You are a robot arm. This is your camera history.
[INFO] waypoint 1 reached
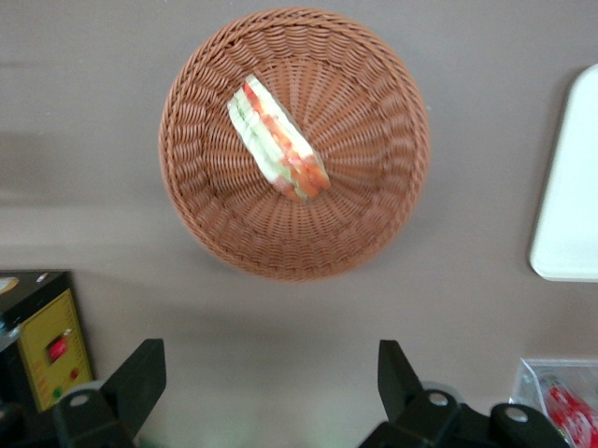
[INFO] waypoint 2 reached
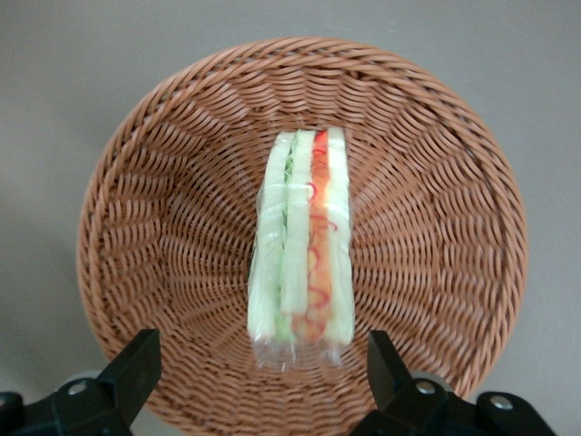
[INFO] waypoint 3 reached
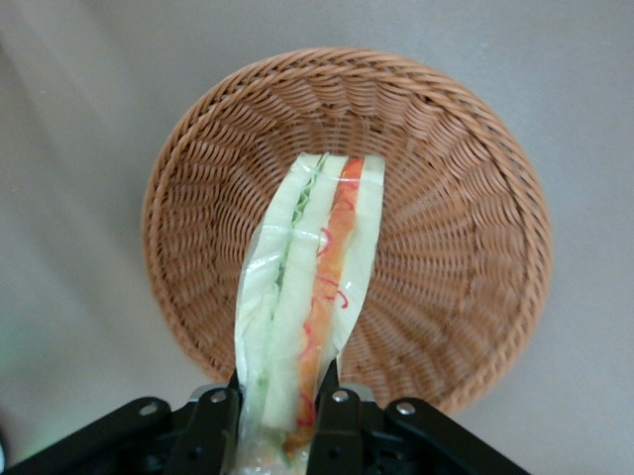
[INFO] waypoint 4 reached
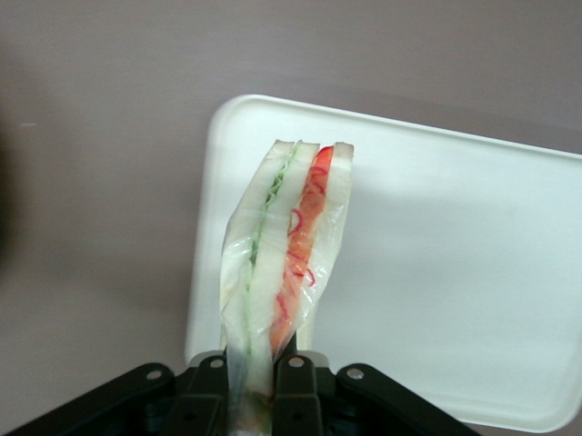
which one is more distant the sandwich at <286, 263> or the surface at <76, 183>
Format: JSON {"value": "surface at <76, 183>"}
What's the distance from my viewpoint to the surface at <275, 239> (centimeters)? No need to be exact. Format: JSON {"value_cm": 13}
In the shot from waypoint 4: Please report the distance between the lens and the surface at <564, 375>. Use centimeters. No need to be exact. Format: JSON {"value_cm": 34}
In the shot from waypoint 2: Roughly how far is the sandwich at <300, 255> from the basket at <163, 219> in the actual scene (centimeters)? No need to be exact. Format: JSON {"value_cm": 14}
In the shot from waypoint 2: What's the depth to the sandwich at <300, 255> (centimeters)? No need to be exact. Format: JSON {"value_cm": 17}
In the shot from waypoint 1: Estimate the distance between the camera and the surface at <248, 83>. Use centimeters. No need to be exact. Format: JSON {"value_cm": 39}
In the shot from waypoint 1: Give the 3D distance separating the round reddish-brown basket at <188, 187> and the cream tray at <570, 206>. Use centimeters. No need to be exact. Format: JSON {"value_cm": 47}
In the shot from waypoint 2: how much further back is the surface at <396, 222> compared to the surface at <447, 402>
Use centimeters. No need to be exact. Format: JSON {"value_cm": 16}
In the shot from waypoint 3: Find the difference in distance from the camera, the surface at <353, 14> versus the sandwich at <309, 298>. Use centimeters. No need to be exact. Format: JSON {"value_cm": 13}
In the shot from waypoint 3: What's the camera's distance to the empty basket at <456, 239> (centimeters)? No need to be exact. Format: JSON {"value_cm": 29}
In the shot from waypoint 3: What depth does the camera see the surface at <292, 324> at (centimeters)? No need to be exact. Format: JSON {"value_cm": 14}
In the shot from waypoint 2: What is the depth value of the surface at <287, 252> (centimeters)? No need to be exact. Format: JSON {"value_cm": 18}
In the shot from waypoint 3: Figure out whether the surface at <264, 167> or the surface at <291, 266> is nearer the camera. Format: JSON {"value": "surface at <291, 266>"}
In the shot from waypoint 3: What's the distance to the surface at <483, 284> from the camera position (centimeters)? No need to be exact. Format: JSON {"value_cm": 29}
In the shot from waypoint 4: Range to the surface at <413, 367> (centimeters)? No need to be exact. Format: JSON {"value_cm": 34}
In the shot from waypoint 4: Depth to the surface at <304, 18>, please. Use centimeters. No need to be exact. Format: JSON {"value_cm": 27}
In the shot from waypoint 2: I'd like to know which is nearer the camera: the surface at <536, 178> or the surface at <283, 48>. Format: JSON {"value": "surface at <283, 48>"}
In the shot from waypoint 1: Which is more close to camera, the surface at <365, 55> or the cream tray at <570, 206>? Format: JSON {"value": "surface at <365, 55>"}
